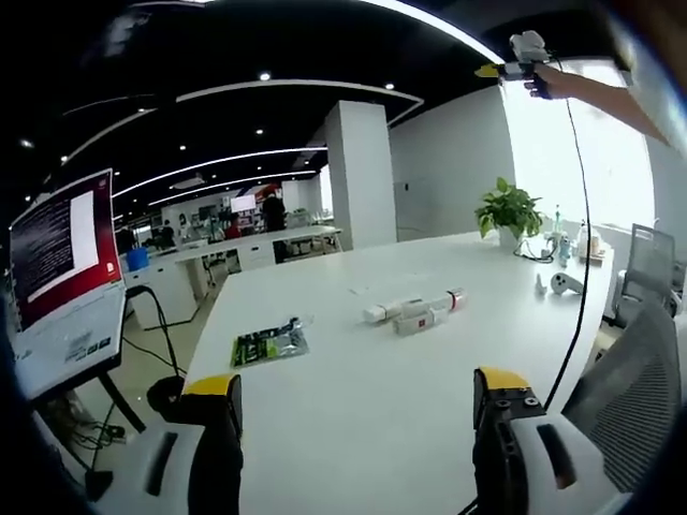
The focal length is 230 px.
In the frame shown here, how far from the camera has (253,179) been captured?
17.906 ft

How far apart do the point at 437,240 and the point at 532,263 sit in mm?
661

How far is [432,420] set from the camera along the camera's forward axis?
226mm

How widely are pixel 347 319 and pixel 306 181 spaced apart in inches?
239.84

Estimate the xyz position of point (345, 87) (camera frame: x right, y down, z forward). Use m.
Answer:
(-0.125, -2.478, 2.303)

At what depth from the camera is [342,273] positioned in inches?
34.15

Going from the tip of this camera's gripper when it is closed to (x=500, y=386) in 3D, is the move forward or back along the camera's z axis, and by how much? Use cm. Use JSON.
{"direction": "back", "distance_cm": 4.8}

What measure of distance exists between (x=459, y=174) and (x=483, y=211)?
76.71 inches

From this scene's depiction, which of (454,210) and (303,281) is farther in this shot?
(454,210)

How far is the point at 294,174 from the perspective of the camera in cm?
565.5

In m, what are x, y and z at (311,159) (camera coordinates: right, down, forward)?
(-1.136, -3.000, 5.454)

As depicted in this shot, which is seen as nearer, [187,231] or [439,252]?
[439,252]

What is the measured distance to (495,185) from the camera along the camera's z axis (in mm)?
2172

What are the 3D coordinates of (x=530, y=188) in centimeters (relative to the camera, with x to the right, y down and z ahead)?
(190.8, -90.3, 177.8)

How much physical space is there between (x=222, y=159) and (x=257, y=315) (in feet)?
16.461

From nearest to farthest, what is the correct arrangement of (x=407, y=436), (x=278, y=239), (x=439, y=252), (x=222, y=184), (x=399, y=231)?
(x=407, y=436) < (x=439, y=252) < (x=278, y=239) < (x=399, y=231) < (x=222, y=184)

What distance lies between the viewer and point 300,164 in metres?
5.564

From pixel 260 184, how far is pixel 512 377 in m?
6.580

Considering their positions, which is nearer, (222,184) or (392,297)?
(392,297)

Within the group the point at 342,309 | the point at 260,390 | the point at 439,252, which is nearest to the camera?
the point at 260,390

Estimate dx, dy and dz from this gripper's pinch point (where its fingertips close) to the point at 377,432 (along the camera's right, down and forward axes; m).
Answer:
(0.030, 0.142, 0.096)

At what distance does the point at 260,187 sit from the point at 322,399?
6.407 meters

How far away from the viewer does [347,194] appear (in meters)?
2.780

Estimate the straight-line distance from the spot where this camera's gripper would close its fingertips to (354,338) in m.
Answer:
0.319

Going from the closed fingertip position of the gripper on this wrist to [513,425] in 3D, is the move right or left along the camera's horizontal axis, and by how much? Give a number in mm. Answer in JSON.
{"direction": "right", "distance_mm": 58}

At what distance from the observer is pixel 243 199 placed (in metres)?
4.475

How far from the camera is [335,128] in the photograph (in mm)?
2667
